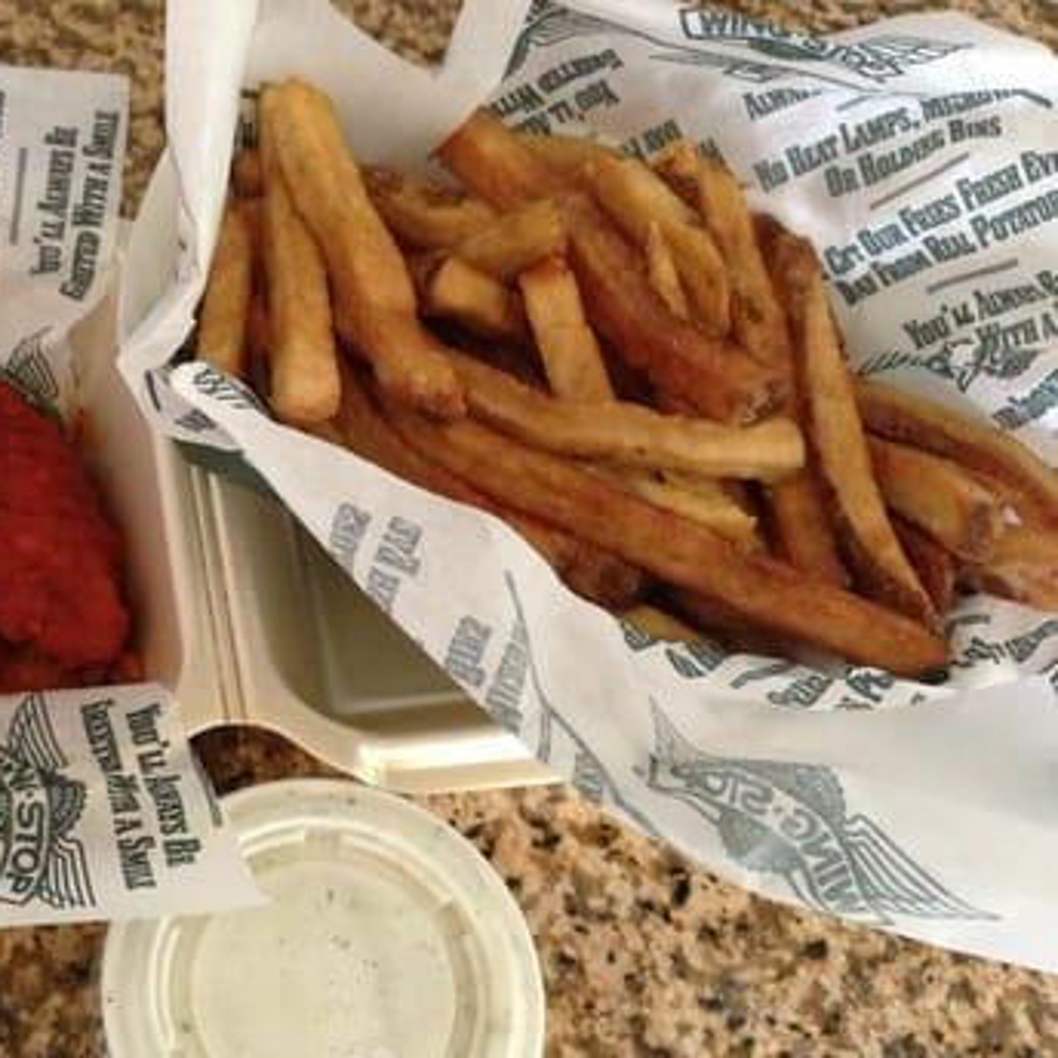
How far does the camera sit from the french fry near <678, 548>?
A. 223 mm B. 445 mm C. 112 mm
B

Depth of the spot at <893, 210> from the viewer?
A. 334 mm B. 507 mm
B

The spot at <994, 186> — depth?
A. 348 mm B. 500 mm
B

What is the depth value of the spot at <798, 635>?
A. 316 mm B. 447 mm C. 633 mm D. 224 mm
B

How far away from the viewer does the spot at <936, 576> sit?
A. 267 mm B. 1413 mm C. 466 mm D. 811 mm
C

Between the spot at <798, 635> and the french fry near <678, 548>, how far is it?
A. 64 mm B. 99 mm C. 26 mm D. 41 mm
C

